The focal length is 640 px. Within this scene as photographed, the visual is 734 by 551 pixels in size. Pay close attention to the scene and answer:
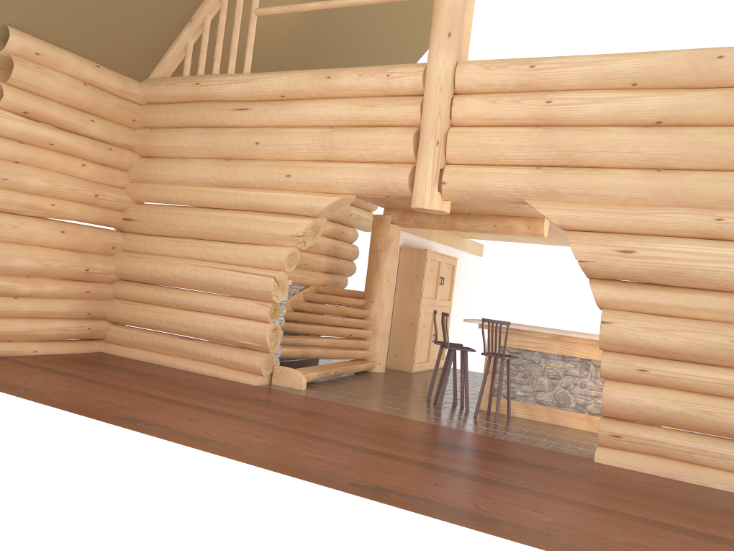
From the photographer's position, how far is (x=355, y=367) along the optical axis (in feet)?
35.5

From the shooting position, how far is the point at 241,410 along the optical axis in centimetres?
716

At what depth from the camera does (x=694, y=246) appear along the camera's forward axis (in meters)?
6.57

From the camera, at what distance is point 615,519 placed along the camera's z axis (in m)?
4.93

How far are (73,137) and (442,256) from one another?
716 centimetres

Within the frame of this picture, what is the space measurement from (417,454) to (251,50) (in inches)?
259

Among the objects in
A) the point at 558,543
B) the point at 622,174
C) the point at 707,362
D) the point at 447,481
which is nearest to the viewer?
the point at 558,543

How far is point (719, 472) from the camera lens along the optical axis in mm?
6319

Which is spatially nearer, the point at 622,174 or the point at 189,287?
the point at 622,174

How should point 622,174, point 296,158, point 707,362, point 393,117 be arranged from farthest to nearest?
point 296,158
point 393,117
point 622,174
point 707,362

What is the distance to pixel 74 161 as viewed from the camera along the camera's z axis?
9.42 m

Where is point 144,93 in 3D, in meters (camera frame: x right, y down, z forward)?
(-3.60, -2.93, 10.33)

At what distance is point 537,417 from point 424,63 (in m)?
4.98

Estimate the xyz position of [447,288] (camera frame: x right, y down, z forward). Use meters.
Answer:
(1.72, 0.28, 13.67)

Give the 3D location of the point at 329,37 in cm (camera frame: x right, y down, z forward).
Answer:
(-73, -462, 1239)

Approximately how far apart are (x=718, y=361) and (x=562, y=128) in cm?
300

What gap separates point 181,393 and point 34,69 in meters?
4.88

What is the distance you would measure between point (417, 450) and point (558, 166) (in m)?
3.62

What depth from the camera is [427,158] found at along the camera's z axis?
7881 millimetres

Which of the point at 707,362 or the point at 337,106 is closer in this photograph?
the point at 707,362

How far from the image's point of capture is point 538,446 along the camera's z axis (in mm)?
7164

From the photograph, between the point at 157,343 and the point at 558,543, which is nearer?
the point at 558,543

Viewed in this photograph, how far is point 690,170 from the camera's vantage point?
6787mm
